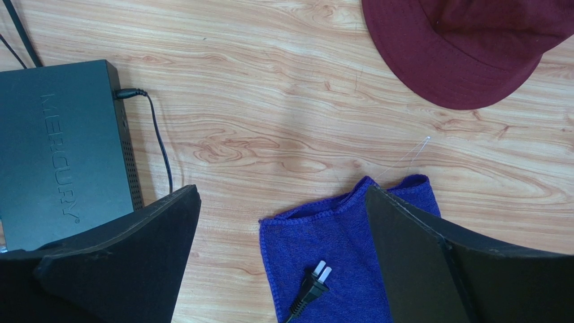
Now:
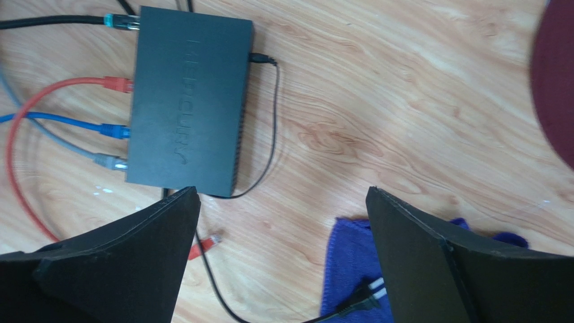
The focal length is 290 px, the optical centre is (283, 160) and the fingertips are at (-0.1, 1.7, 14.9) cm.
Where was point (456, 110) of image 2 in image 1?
[327, 84]
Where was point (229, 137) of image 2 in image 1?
[119, 178]
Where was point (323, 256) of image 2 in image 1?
[261, 263]
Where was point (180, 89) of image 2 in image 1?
[49, 147]
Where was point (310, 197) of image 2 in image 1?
[227, 209]
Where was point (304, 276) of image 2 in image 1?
[250, 291]
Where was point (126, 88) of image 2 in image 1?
out of view
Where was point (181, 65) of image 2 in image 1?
[42, 122]
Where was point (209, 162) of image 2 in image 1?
[105, 211]
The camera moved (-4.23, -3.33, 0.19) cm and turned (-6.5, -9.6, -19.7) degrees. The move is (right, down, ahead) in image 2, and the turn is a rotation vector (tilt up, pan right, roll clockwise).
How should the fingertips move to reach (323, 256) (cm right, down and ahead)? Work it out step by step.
In image 1: (261, 263)
Lens distortion: small
Without the rotation = (261, 263) rotated by (6.5, 9.6, 19.7) degrees = (282, 222)
Parallax in x = 282 − 323 = -41 px
Pixels from centre = 282 − 283 = -1 px
Depth = (focal length × move right − pixels from centre × move ahead) / parallax = (290 × (-4.23) − (-1) × 0.19) / (-41) = (-1226.7 − (-0.19)) / (-41) = -1226.51 / (-41) = 29.9 cm
Right of the camera = (x − centre x) × depth / focal length = (323 − 283) × 29.9 / 290 = 4.1 cm
Down from the camera = (y − centre y) × depth / focal length = (256 − 160) × 29.9 / 290 = 9.9 cm
Offset = (right, down, depth) − fingertips = (4.1, 9.9, 29.9) − (-0.1, 1.7, 14.9) = (4.2, 8.2, 15.0) cm
If I closed now, would that point be between the fingertips? no
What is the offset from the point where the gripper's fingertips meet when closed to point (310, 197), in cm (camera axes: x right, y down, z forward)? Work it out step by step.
In image 1: (227, 209)
Lens distortion: small
Without the rotation = (227, 209) rotated by (6.5, 9.6, 19.7) degrees = (268, 163)
Parallax in x = 268 − 310 = -42 px
Pixels from centre = 268 − 283 = -15 px
Depth = (focal length × move right − pixels from centre × move ahead) / parallax = (290 × (-4.23) − (-15) × 0.19) / (-42) = (-1226.7 − (-2.85)) / (-42) = -1223.85 / (-42) = 29.1 cm
Right of the camera = (x − centre x) × depth / focal length = (310 − 283) × 29.1 / 290 = 2.7 cm
Down from the camera = (y − centre y) × depth / focal length = (197 − 160) × 29.1 / 290 = 3.7 cm
Offset = (right, down, depth) − fingertips = (2.7, 3.7, 29.1) − (-0.1, 1.7, 14.9) = (2.8, 2.0, 14.2) cm
If I closed now, would that point be between the fingertips? no
